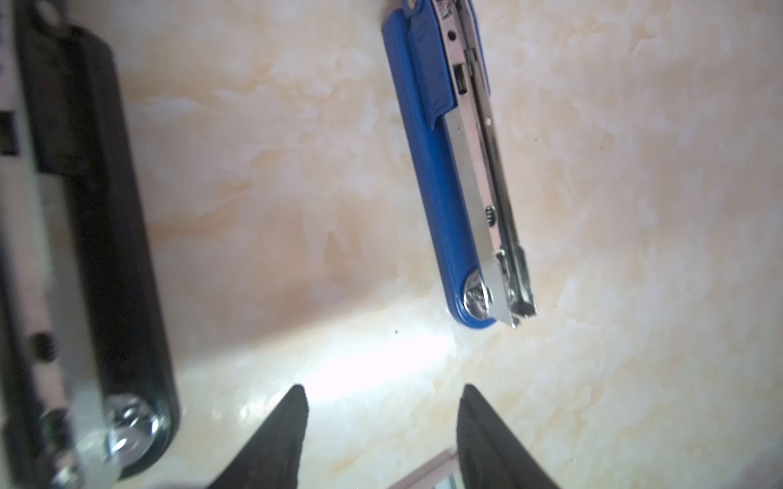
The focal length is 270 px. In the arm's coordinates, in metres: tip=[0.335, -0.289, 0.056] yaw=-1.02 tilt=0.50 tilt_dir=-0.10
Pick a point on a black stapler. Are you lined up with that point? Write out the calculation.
Black stapler: at (85, 254)
Where the gripper would land: (350, 345)
Offset right in the picture ~ -0.090 m
Offset up in the picture ~ 0.048 m
Picture right, in the arm's axes = (cos(yaw), sin(yaw)) = (cos(-1.02), sin(-1.02)) = (0.523, -0.852)
Picture up, in the arm's axes = (-sin(yaw), cos(yaw)) = (0.852, 0.523)
Move = offset right * picture right + offset up * picture up = -0.090 * (0.523, -0.852) + 0.048 * (0.852, 0.523) = (-0.006, 0.102) m
Goal = tip + move = (0.335, -0.289) + (-0.006, 0.102) = (0.329, -0.187) m
Distance to move = sqrt((-0.006)**2 + 0.102**2) = 0.102 m
Lined up (within 0.02 m)? 0.102 >= 0.02, so no
